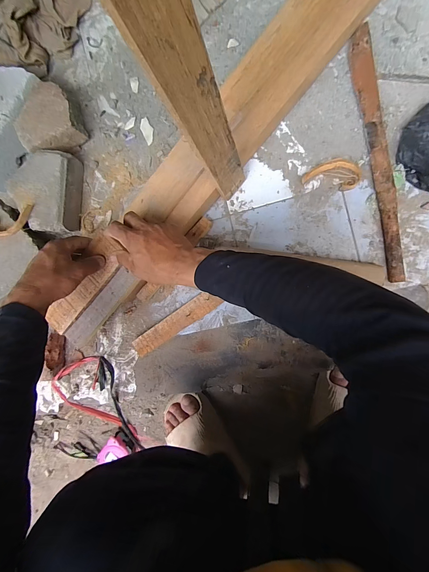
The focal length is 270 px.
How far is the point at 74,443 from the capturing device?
0.673 metres

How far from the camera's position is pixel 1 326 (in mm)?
320

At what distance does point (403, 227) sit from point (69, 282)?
54.0 cm

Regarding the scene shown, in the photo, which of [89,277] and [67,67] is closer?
[89,277]

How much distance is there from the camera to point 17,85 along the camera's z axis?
1.599ft

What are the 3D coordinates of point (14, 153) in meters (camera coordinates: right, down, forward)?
(-0.402, -0.266, 0.539)

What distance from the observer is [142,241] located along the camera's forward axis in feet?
1.217

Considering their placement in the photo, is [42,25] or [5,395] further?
[42,25]

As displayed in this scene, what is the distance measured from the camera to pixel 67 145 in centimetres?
52.7

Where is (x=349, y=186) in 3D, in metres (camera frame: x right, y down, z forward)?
(0.230, -0.170, 0.457)

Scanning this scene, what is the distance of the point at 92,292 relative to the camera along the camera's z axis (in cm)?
47.4

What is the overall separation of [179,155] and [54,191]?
0.246m

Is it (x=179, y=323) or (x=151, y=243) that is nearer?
(x=151, y=243)

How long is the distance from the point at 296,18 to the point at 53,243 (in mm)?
512

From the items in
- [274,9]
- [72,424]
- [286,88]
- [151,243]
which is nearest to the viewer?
[151,243]

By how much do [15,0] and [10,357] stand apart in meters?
0.696

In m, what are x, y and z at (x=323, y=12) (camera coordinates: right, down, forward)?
(0.168, -0.421, 0.413)

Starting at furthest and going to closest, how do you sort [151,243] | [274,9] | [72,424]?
1. [72,424]
2. [274,9]
3. [151,243]

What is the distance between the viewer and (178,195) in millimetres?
461

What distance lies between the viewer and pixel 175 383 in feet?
1.736

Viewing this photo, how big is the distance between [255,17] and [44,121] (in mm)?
427

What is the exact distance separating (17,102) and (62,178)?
161mm

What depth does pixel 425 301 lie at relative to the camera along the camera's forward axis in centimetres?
45.1
